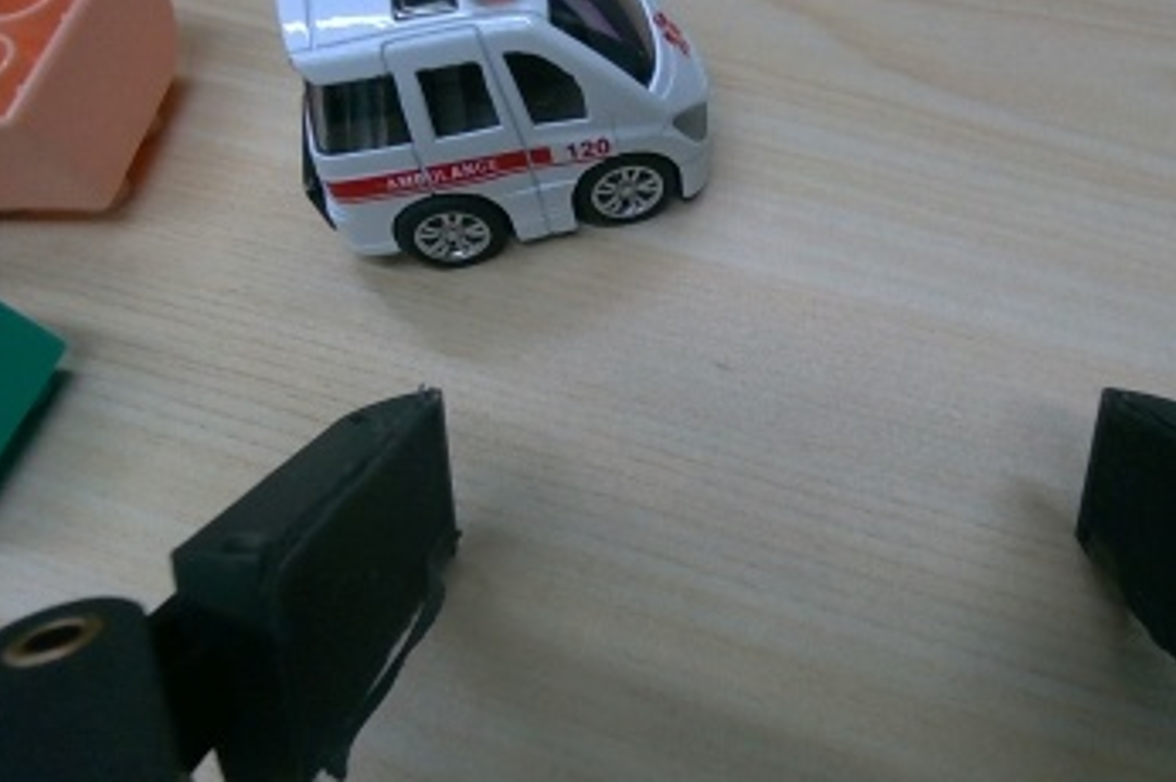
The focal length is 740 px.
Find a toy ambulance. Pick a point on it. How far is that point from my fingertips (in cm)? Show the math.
Where the fingertips would meet: pixel (760, 416), depth ≈ 11.2 cm
Toy ambulance: pixel (504, 79), depth ≈ 9.8 cm
Forward = object depth - fingertip depth = 9.8 - 11.2 = -1.4 cm
Right of the fingertips ≈ -3.5 cm
Down from the fingertips ≈ -4.6 cm
Total distance = √(forward² + right² + down²) = √((-1.4)² + (-3.5)² + (-4.6)²) = 5.9 cm
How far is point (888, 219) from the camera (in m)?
0.125
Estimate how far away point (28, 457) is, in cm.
10.9
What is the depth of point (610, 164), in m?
0.113
